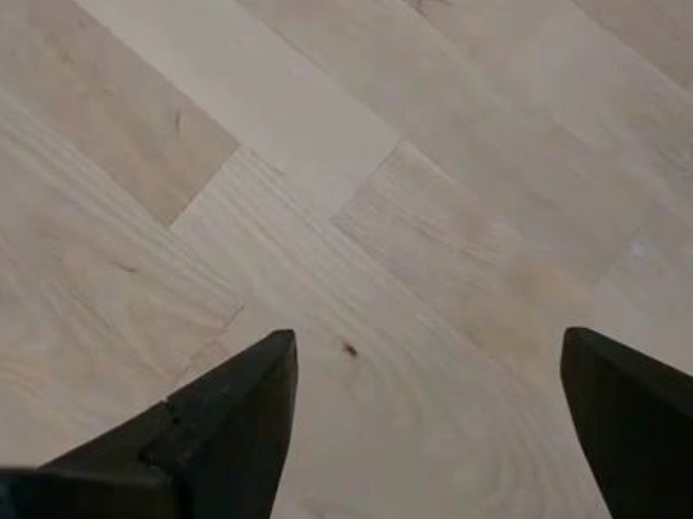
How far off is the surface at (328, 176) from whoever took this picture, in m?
0.242

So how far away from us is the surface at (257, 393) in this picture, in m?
0.082

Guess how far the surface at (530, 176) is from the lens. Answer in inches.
9.3

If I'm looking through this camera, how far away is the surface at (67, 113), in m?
0.253

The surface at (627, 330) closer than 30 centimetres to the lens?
yep

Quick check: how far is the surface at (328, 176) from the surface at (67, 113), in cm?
11.8

